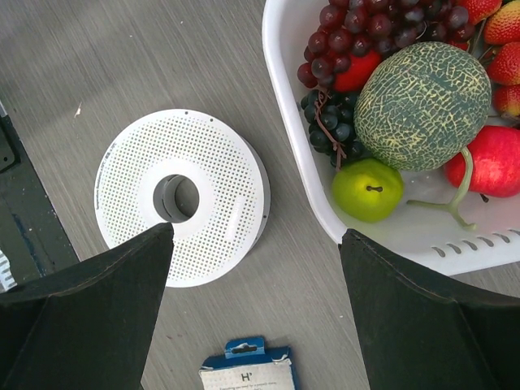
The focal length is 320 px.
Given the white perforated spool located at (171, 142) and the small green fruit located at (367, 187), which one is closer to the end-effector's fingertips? The small green fruit.
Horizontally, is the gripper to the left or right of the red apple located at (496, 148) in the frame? Left.
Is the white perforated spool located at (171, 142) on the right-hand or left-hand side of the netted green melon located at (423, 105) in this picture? Left.
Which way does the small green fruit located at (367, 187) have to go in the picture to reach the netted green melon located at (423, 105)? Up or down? Up.
